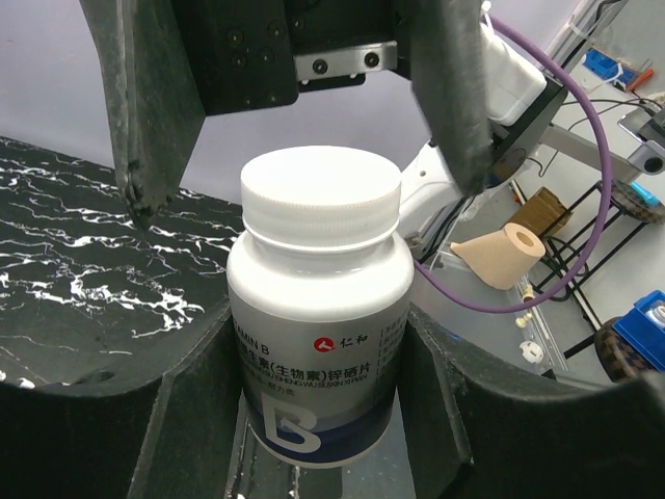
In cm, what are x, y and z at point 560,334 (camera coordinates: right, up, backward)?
(129.6, -44.7, -221.8)

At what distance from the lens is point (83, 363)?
456 millimetres

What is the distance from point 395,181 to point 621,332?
127.8 centimetres

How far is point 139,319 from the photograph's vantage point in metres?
0.518

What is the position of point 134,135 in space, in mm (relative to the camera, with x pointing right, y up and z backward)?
(-45, 27, -95)

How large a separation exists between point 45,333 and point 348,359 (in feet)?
1.623

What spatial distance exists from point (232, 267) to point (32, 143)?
0.754 m

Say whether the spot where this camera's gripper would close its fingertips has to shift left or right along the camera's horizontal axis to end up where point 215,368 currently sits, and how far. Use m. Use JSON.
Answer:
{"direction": "left", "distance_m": 0.026}

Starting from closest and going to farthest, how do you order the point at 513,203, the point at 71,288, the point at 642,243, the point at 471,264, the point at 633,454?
the point at 633,454 < the point at 71,288 < the point at 471,264 < the point at 642,243 < the point at 513,203

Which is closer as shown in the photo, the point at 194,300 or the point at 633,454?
the point at 633,454

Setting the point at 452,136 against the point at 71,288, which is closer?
the point at 452,136

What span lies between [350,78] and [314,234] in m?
0.106

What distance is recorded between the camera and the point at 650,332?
3.357ft

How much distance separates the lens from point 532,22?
0.574 m

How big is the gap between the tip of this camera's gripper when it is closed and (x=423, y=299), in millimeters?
629

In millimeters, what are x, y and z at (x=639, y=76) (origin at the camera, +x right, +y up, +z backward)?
(2181, 1222, -2787)

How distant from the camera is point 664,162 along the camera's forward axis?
629 mm

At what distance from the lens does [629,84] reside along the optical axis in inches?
111.80

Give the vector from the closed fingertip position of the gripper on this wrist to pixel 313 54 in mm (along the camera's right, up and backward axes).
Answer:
(-3, 94, -5)

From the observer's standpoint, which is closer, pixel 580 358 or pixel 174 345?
pixel 174 345

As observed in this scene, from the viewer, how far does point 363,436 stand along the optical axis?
116 millimetres

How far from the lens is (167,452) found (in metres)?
0.073

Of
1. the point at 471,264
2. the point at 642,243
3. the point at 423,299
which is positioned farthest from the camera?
the point at 642,243

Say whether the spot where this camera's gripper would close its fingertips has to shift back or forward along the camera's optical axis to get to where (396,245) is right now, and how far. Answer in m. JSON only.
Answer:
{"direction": "back", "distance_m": 0.045}

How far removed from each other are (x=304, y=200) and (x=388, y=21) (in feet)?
0.357

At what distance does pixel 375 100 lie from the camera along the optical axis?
65.3 centimetres

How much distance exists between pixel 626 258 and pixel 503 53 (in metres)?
2.502
